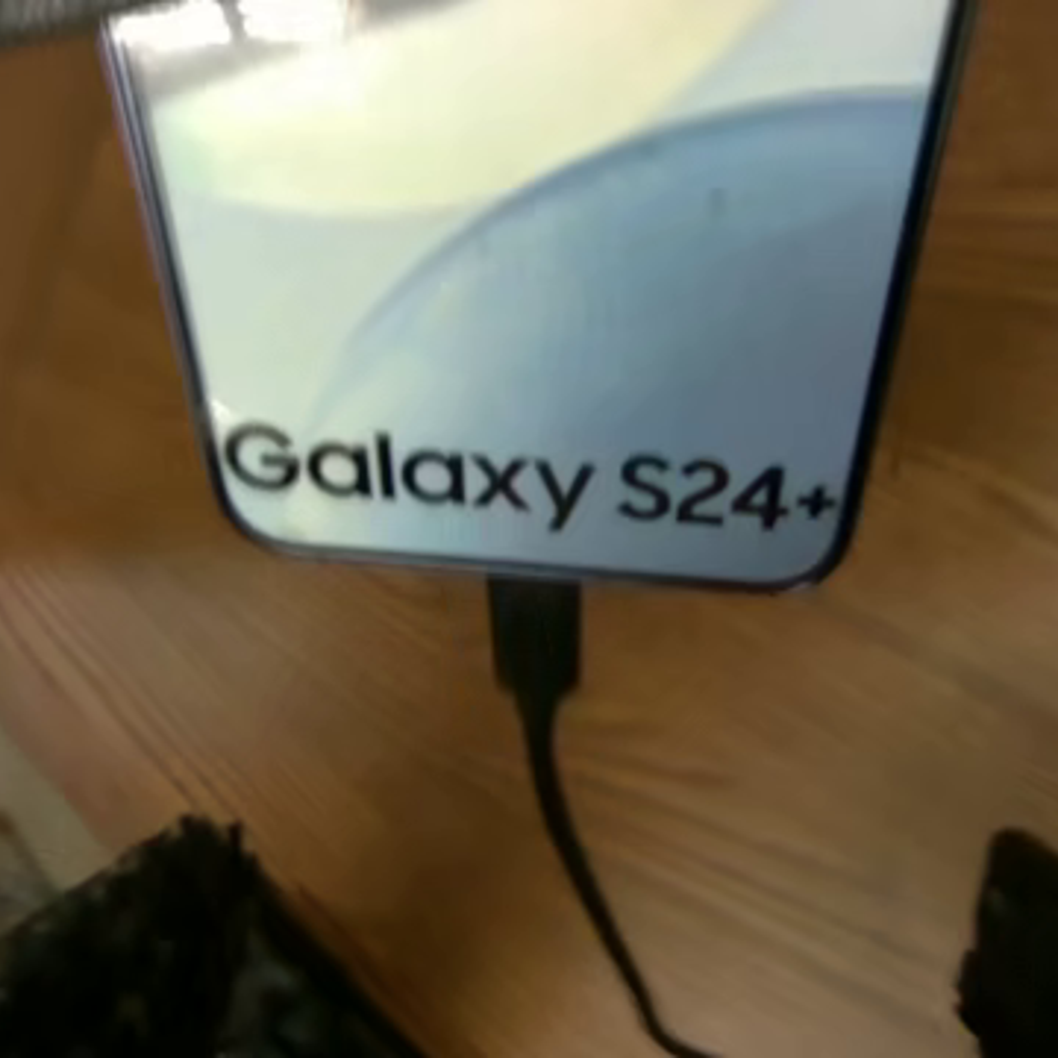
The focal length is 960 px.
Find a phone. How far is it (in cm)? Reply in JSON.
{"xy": [533, 218], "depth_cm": 8.5}
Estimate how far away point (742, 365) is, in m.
0.091
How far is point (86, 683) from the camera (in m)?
0.633
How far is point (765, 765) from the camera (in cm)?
40.4
